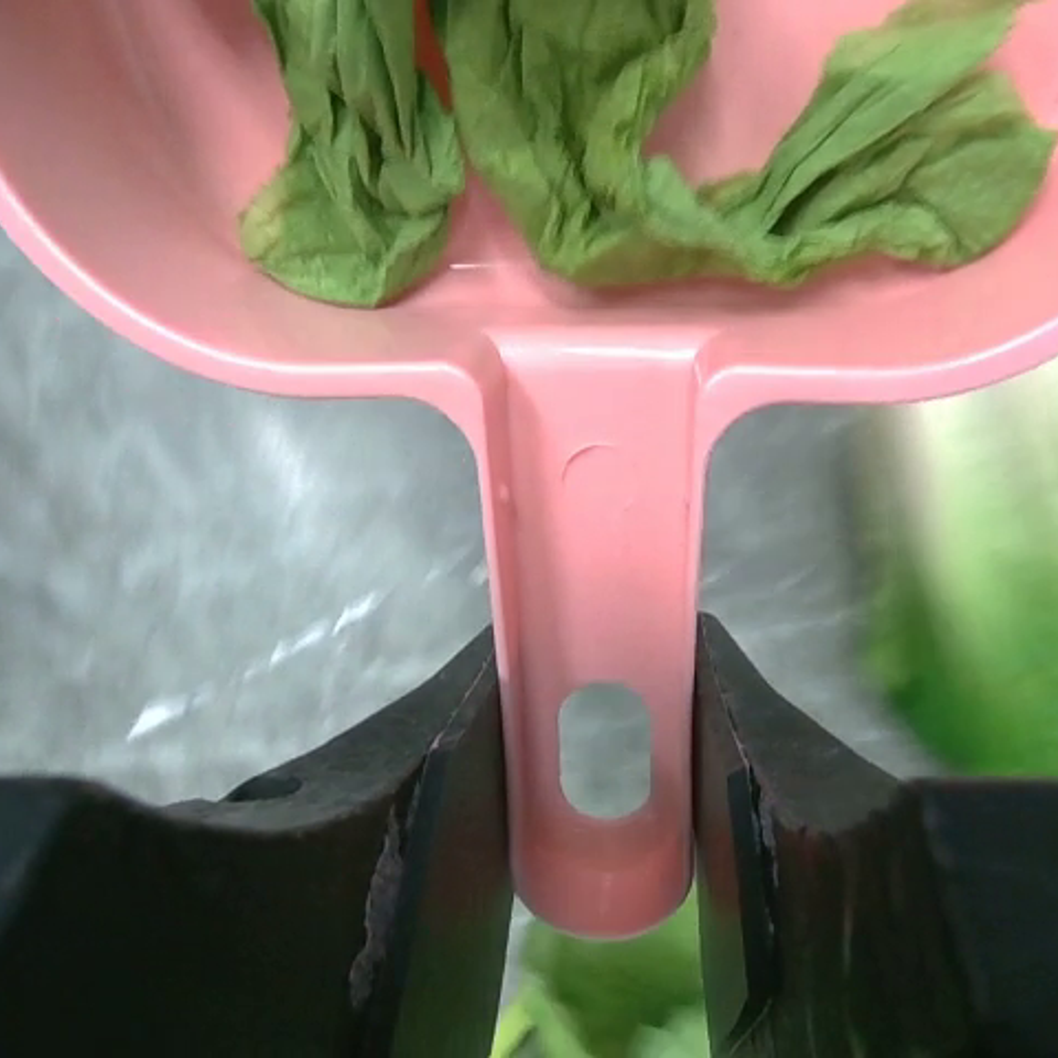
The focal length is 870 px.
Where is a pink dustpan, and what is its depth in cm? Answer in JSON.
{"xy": [117, 126], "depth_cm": 10.8}
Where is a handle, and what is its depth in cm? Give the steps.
Location: (587, 450)
Edges: (497, 633), (695, 633)
Size in pixels = 695 - 497 = 198 px
True size ~ 2.6 cm
Depth = focal length * true size / size in pixels = 870 * 2.6 / 198 = 11.4 cm
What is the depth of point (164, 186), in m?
0.112
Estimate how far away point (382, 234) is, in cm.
11.9
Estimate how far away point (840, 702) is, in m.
0.347
